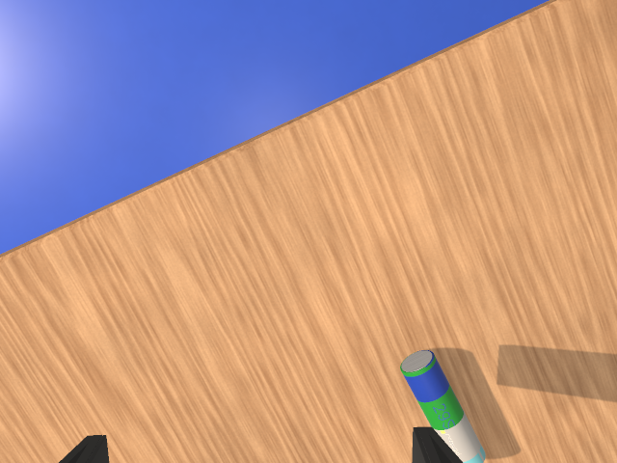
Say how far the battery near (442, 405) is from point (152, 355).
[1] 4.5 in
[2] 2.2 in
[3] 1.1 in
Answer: 1
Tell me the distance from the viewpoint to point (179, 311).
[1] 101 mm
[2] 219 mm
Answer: 2
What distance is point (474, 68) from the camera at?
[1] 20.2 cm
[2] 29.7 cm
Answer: 1
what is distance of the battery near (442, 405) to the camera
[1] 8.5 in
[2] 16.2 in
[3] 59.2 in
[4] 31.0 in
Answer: 1
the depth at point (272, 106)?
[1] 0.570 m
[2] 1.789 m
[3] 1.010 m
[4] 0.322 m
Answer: 3
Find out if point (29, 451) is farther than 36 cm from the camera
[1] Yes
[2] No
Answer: 2
